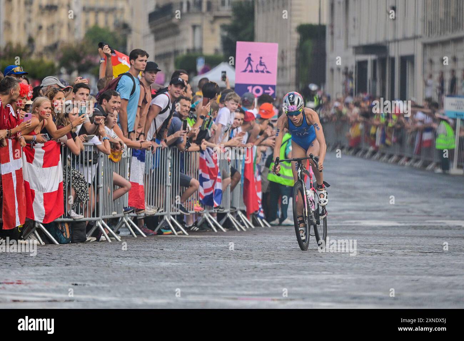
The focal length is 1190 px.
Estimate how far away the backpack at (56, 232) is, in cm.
1312.5
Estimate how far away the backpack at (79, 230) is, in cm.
1328.1
